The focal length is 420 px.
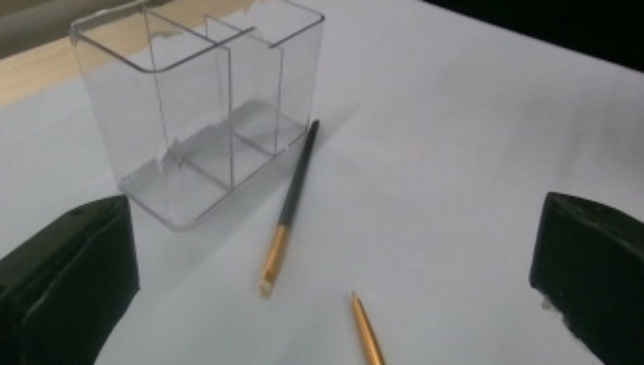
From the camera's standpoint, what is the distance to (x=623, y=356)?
0.064 meters

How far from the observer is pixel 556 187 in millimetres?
295

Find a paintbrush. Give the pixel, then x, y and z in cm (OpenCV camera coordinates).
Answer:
(375, 360), at (2.3, 7.8, 18.5)

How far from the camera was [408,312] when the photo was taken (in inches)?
8.30

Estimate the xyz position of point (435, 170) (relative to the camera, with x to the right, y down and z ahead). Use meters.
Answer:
(0.077, -0.008, 0.291)

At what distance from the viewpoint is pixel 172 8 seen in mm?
218

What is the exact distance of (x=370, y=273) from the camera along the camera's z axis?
0.224 m

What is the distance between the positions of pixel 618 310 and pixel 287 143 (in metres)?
0.232

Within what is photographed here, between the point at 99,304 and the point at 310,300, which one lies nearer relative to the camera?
the point at 99,304

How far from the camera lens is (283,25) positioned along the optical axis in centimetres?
26.4

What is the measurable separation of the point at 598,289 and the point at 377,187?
0.205m

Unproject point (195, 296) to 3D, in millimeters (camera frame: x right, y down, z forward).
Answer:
(-62, 56, 200)

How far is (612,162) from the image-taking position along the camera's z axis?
12.72 inches

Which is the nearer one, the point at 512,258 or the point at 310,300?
the point at 310,300

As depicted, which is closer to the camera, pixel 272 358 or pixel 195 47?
pixel 272 358

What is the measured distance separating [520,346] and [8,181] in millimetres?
293

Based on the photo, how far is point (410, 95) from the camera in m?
0.356

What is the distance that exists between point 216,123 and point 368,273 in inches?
4.36
